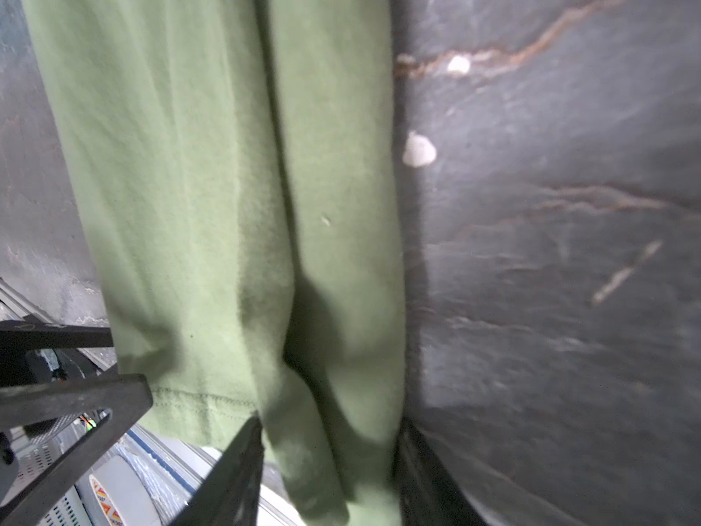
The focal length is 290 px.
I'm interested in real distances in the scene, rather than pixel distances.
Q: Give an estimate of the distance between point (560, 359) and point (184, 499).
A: Just about 11.6 inches.
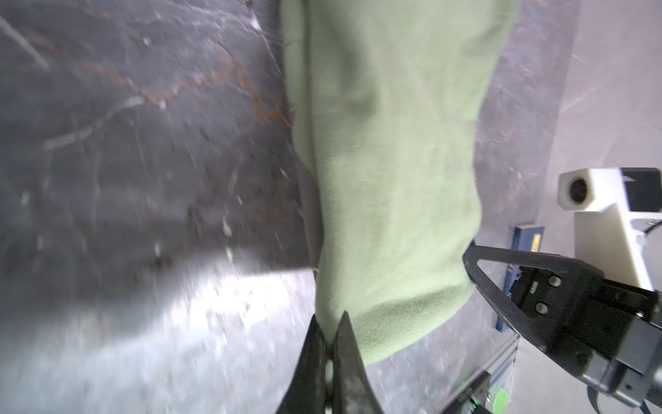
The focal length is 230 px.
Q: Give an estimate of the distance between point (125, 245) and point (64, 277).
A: Just about 0.8 inches.
